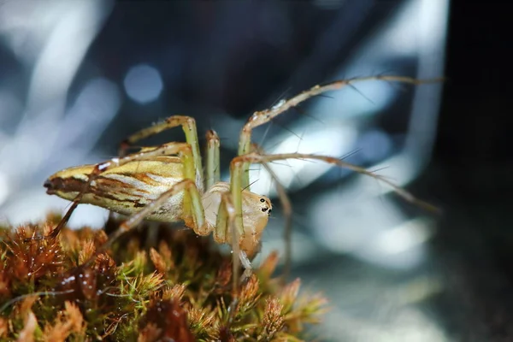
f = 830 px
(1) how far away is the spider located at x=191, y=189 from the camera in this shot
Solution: Approximately 0.035 meters
